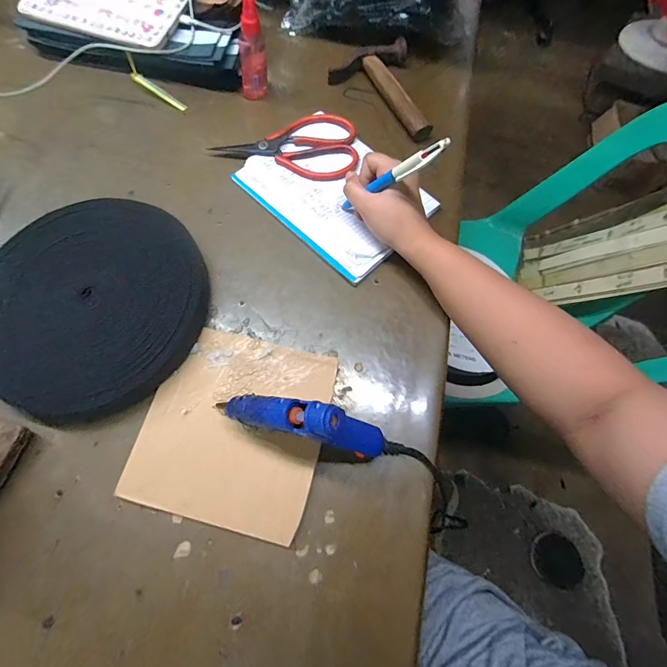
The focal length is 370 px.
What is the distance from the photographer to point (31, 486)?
30.8 centimetres

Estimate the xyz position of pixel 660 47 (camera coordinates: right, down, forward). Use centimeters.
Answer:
(108.9, -97.0, 125.7)

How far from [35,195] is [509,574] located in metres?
1.23

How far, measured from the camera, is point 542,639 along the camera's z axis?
43.7 centimetres

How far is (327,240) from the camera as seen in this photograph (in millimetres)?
402

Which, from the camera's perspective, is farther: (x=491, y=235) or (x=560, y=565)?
(x=560, y=565)

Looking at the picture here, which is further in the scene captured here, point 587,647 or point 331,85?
point 587,647

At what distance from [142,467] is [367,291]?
26.9 cm

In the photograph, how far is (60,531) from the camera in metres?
0.30

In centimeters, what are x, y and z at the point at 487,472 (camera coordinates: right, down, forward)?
(40.2, 35.9, 108.2)

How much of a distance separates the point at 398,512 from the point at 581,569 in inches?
37.55

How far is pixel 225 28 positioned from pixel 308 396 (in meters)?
0.48

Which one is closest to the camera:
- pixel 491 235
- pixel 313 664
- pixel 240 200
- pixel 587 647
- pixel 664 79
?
pixel 313 664

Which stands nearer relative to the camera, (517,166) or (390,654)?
(390,654)

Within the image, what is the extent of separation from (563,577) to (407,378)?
3.143 ft

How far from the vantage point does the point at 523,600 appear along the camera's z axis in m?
0.99

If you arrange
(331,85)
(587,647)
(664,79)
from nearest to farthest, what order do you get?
(331,85) → (587,647) → (664,79)

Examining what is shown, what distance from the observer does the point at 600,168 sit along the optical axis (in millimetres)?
654

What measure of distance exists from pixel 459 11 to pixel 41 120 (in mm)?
607

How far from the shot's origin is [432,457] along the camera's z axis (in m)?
0.35

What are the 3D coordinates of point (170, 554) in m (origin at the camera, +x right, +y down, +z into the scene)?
(-0.132, 0.173, 0.307)

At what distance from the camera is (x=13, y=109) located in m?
0.43

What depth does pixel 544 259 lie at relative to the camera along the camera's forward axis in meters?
0.76
